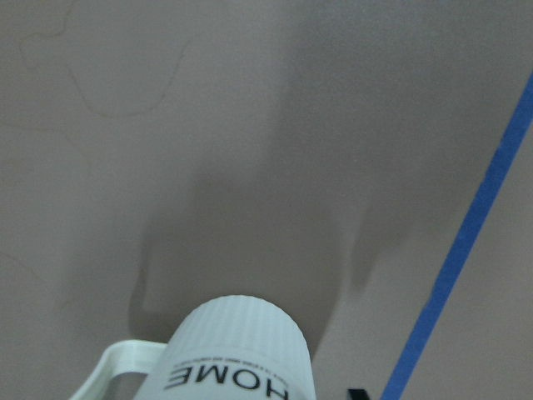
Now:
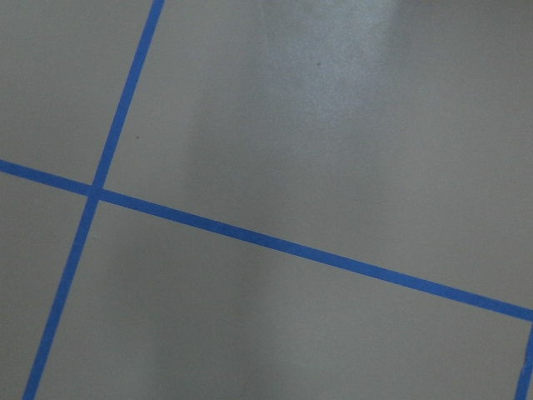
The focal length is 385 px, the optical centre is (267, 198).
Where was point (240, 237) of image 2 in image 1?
out of view
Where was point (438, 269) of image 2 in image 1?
out of view
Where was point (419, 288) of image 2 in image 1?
out of view
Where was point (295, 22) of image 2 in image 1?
out of view
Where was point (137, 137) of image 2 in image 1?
out of view
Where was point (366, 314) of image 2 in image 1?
out of view
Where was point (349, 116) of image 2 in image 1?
out of view
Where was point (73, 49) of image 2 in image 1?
out of view
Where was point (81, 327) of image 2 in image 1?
out of view
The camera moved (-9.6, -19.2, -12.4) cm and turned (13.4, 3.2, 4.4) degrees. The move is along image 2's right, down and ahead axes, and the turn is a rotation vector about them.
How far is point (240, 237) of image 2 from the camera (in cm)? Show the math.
Match in image 1: out of view, so can't triangulate
Depth by eye ≈ 33.1 cm
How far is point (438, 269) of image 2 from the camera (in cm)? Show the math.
Match in image 1: out of view, so can't triangulate
Depth by eye ≈ 32.9 cm
